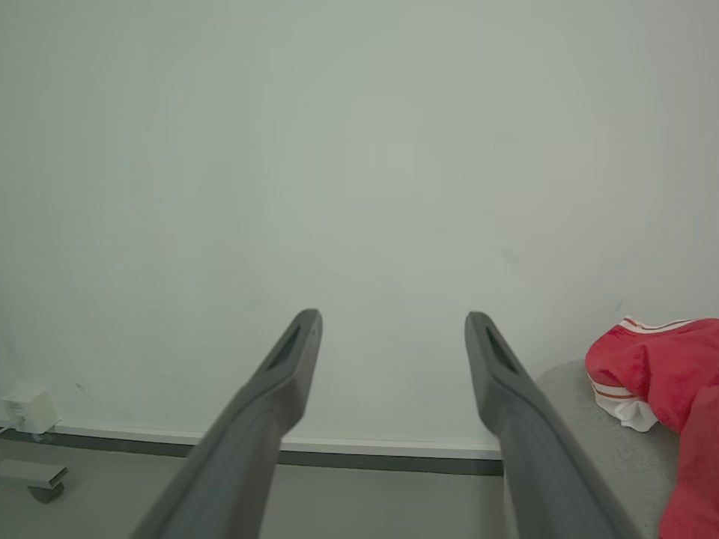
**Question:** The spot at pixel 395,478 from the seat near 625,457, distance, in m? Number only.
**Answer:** 0.504

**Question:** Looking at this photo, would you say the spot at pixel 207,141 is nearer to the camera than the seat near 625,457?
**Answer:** no

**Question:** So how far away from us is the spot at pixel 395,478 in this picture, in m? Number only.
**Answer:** 0.682

